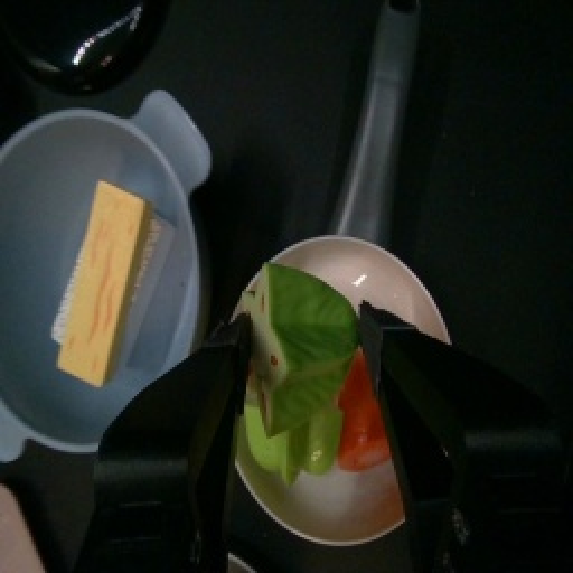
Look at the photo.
Q1. Which object has the greater depth, the spot at pixel <175, 124> or the small pale pan @ <406, 292>?
A1. small pale pan @ <406, 292>

Q2. The yellow block @ <99, 280> is how far from the camera in centimetres? Number only.
A2. 16.3

Q3. Give me the depth of the blue bowl @ <68, 191>. Measure in centimetres. Number only.
A3. 18.3

Q4. If I'm looking through this camera, how far away is the spot at pixel <383, 551> in centimetres? Number only.
A4. 18.8

Q5. How much distance separates the camera from the spot at pixel <12, 430> in centimetres? Number only.
A5. 16.1

Q6. How far does the spot at pixel <551, 283> lie from the point of view of this shot in centimetres? Number only.
A6. 17.9

